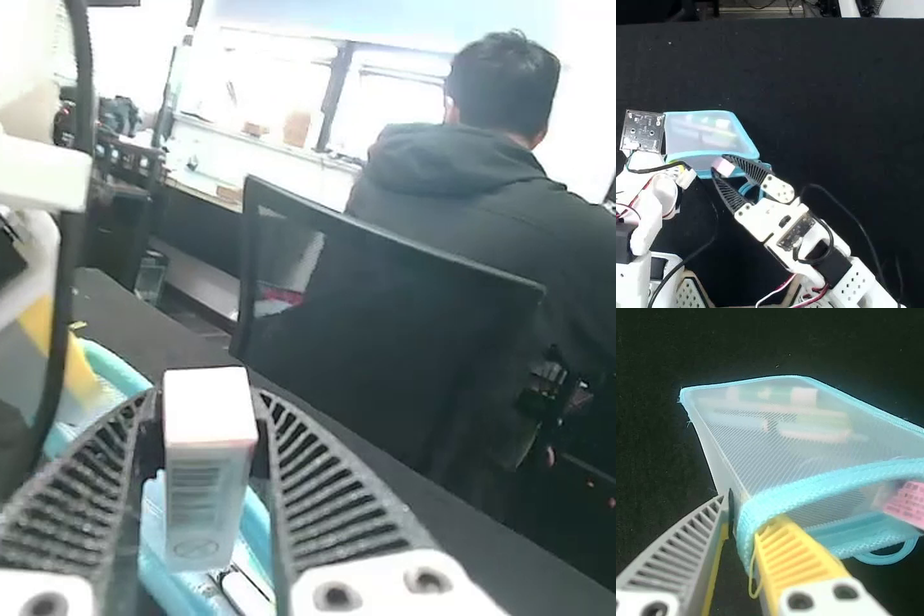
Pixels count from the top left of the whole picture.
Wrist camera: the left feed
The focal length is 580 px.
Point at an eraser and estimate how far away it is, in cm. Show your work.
Pixel: (208, 469)
Edges: (164, 469), (249, 468)
Span in pixels = √((249 - 164)² + (469 - 468)²) = 85 px
Actual span ≈ 1.7 cm
Distance = focal length · actual span / span in pixels = 580 · 1.7 / 85 = 11.6 cm
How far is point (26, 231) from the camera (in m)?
0.124
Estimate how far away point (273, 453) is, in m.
0.105
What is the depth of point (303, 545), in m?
0.084
